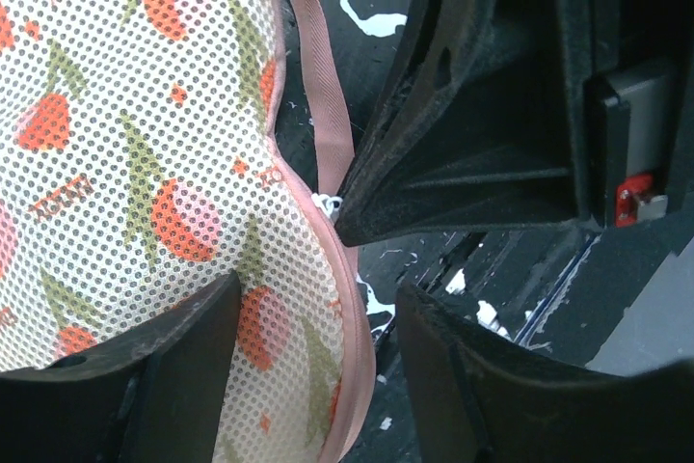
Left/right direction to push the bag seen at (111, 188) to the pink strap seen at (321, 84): right.
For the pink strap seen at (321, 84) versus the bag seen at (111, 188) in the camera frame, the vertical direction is up.
